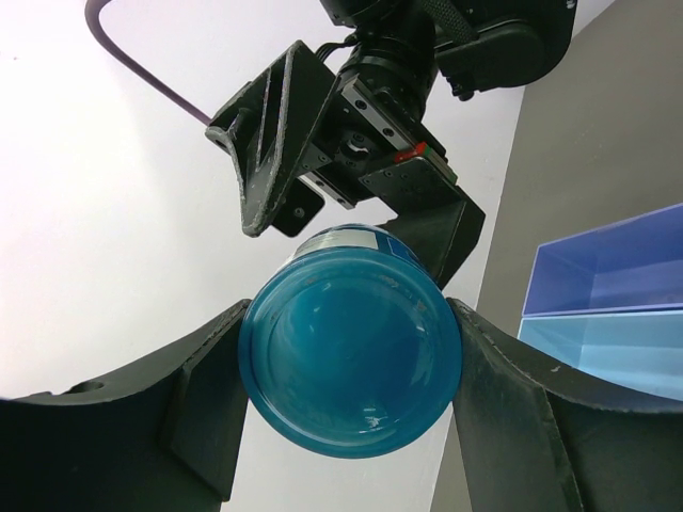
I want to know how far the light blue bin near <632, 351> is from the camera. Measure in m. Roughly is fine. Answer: 0.35 metres
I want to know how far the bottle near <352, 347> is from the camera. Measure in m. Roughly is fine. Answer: 0.12 metres
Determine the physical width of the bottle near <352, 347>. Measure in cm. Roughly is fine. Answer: 6 centimetres
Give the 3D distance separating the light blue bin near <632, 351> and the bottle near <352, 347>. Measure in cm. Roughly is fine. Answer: 33 centimetres
